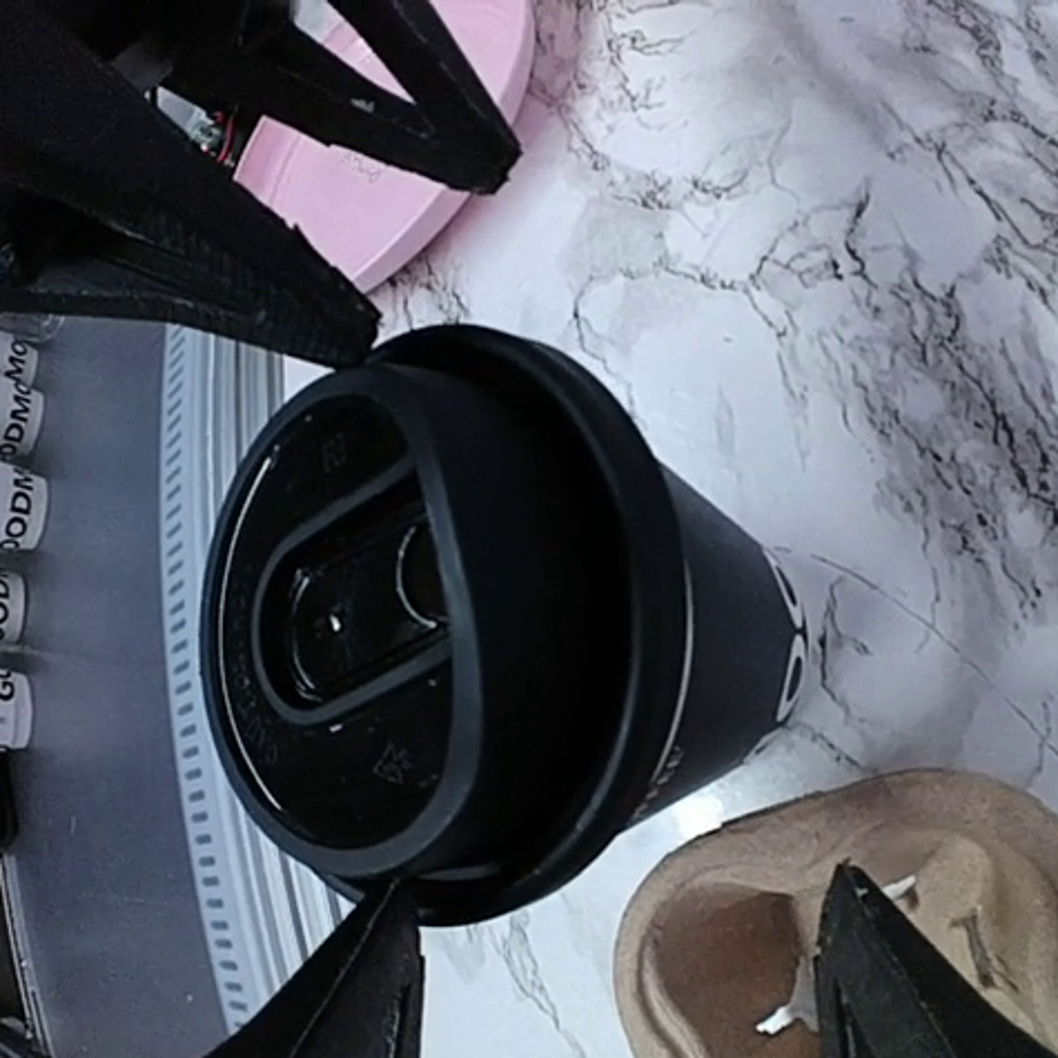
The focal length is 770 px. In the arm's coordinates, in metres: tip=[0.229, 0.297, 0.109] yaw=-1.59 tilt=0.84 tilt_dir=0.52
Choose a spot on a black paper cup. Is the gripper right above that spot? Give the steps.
Black paper cup: at (493, 640)
Going straight down, the gripper lands at: (758, 850)
Error right in the image ~ -0.001 m
Error up in the image ~ 0.036 m
Image right, in the arm's axes = (cos(yaw), sin(yaw)) = (cos(-1.59), sin(-1.59)) = (-0.019, -1.000)
Image up, in the arm's axes = (-sin(yaw), cos(yaw)) = (1.000, -0.019)
Move = error right * image right + error up * image up = -0.001 * (-0.019, -1.000) + 0.036 * (1.000, -0.019) = (0.036, 0.000) m
Target = tip + move = (0.229, 0.297) + (0.036, 0.000) = (0.265, 0.297) m
Length of the move = sqrt(0.036**2 + 0.000**2) = 0.036 m
Lined up (within 0.02 m)? 0.036 >= 0.02, so no
